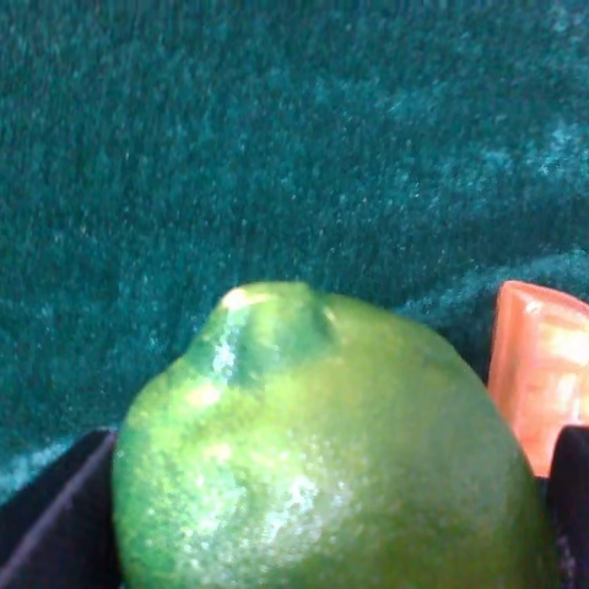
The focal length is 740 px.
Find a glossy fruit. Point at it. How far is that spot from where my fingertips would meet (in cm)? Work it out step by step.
Where the fingertips would meet: pixel (333, 480), depth ≈ 12.4 cm
Glossy fruit: pixel (324, 448), depth ≈ 8.8 cm
Ahead = object depth - fingertip depth = 8.8 - 12.4 = -3.6 cm
Right of the fingertips ≈ -0.2 cm
Down from the fingertips ≈ -1.2 cm
Straight-line distance = sqrt(ahead^2 + right^2 + down^2) = sqrt((-3.6)^2 + (-0.2)^2 + (-1.2)^2) = 3.8 cm
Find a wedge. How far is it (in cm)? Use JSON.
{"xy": [576, 387], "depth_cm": 30.0}
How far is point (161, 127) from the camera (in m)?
0.281
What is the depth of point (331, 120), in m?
0.291
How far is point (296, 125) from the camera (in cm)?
28.9
